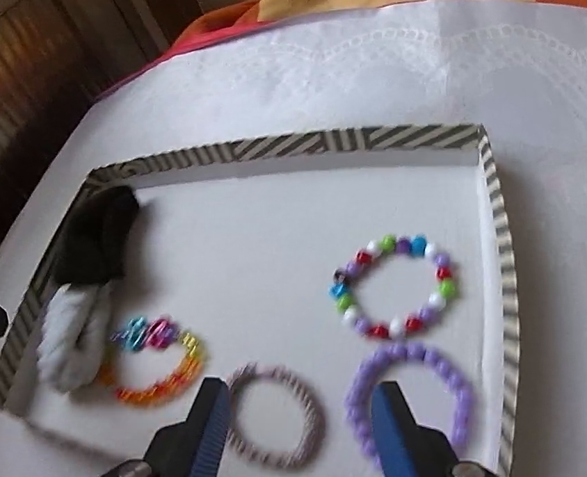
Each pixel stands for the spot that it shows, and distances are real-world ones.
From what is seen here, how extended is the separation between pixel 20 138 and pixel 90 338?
0.413 m

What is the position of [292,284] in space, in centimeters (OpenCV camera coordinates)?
(-0.1, 2.8, 26.1)

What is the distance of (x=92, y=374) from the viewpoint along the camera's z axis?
0.243 meters

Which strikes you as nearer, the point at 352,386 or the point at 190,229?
the point at 352,386

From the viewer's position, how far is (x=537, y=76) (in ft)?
0.871

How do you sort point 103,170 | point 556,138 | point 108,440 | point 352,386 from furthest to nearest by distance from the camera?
point 103,170
point 556,138
point 108,440
point 352,386

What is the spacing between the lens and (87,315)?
0.881 feet

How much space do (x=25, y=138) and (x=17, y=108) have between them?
4.6 centimetres

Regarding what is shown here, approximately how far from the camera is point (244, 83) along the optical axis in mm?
366

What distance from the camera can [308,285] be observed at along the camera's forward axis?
10.16 inches

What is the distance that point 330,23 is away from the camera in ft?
1.147

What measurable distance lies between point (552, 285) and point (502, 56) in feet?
0.585

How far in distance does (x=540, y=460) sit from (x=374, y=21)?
34.5cm

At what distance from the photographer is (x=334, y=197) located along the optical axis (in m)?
0.296

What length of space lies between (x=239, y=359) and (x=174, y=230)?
12.8 cm

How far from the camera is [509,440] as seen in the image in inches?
5.61

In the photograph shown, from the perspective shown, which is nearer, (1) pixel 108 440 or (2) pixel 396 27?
(1) pixel 108 440

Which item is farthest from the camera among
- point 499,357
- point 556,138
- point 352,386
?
point 556,138

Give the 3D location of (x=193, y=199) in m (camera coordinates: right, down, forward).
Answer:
(-0.081, -0.032, 0.338)

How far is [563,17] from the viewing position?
26.2 centimetres

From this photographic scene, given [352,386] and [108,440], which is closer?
[352,386]

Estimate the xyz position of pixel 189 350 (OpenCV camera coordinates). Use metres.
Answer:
(-0.064, 0.068, 0.250)

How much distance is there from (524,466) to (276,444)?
0.420 ft
